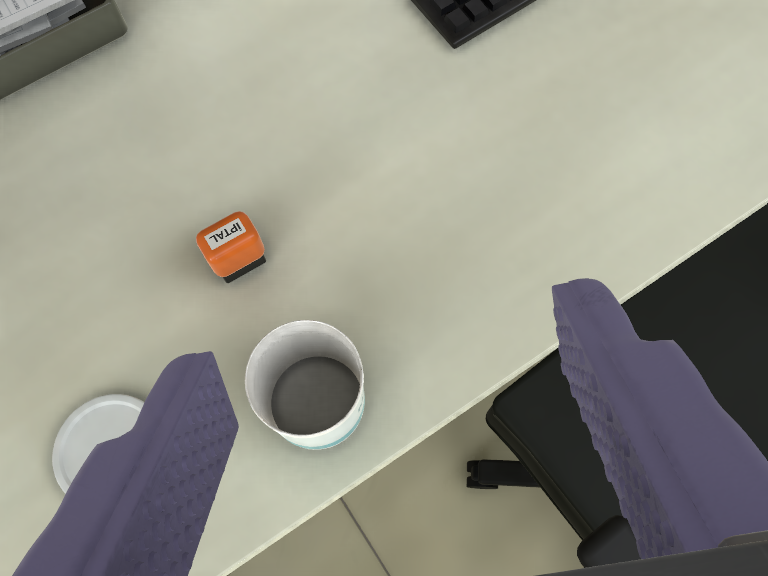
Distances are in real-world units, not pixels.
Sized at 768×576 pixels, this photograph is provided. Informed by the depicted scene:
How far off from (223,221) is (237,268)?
0.04m

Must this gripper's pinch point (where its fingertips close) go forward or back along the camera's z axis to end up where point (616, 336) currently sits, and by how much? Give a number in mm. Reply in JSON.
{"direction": "back", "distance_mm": 32}

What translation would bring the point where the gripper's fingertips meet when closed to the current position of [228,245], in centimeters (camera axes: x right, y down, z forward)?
(-10.6, -4.4, 33.5)

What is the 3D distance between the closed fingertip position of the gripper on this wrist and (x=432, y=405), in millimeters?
355

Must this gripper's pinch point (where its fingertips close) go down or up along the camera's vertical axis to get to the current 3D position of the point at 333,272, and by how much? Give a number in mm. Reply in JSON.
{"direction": "up", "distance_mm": 26}

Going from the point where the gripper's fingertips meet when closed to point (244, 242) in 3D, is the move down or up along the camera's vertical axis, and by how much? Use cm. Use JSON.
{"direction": "up", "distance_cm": 4.6}

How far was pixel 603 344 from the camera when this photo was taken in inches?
4.69

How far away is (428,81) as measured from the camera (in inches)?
23.13

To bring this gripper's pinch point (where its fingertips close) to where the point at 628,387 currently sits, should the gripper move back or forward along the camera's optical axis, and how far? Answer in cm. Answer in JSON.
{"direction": "back", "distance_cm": 4.6}

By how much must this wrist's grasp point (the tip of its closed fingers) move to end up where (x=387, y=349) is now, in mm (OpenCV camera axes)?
(2, 29, 361)

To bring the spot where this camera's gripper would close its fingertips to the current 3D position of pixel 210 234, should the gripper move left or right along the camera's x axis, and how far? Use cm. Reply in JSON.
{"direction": "left", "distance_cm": 11.9}

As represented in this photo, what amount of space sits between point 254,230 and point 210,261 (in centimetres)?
3.6

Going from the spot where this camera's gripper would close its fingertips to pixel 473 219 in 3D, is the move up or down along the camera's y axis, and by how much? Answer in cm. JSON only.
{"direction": "up", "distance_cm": 6.7}

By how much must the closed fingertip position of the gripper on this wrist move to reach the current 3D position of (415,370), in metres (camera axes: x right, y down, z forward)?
(0.021, 0.043, 0.356)

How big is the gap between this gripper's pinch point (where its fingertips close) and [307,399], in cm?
35.7

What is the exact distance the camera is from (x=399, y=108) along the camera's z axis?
0.58m

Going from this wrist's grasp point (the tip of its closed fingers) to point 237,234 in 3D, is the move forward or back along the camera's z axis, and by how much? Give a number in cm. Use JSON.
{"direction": "forward", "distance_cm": 33.7}

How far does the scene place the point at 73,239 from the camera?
544 mm

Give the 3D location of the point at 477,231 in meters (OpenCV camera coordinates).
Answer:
(0.071, -0.043, 0.543)

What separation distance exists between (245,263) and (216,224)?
0.119 ft
